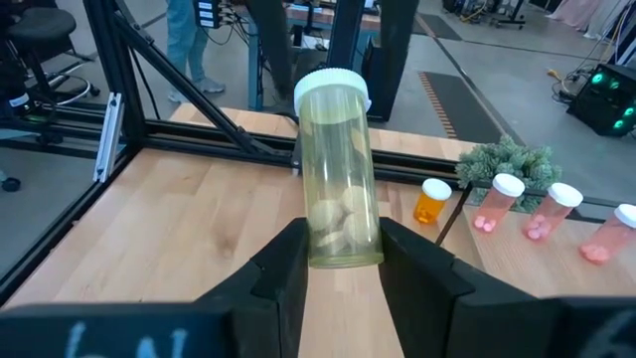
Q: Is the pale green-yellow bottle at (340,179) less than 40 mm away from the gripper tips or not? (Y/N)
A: Y
